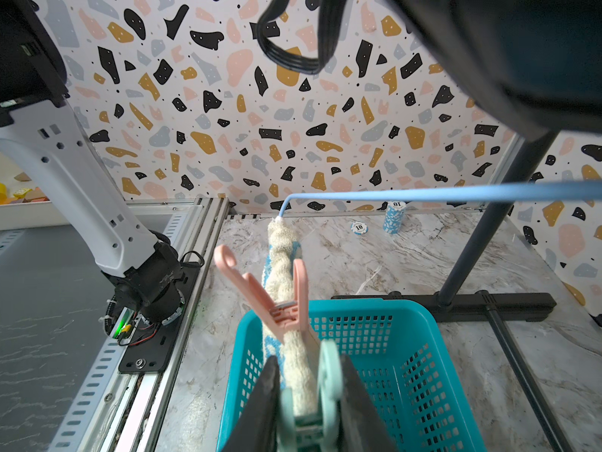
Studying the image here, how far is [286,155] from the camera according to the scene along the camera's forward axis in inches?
24.70

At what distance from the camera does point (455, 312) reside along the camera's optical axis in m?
0.427

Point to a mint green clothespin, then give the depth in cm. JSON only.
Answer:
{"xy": [326, 376], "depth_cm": 8.1}

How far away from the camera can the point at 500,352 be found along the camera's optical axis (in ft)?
1.318

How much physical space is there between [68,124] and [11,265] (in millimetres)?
501

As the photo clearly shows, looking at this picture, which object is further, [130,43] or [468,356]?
[130,43]

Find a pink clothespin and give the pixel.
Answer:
(265,298)

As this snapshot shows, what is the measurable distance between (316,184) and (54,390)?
1.969ft

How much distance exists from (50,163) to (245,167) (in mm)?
404

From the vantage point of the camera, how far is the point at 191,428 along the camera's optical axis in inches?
13.83

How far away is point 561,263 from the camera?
511 millimetres

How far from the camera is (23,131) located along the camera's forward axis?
0.249m

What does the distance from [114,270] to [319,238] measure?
38.2 cm

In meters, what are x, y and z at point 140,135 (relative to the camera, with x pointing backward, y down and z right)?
(-0.600, -0.196, -0.374)

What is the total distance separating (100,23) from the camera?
469mm

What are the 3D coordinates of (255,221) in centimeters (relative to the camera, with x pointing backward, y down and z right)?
(-64.0, -1.1, -11.4)

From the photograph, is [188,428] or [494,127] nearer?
[188,428]

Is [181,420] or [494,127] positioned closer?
[181,420]

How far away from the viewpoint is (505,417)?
0.343 meters
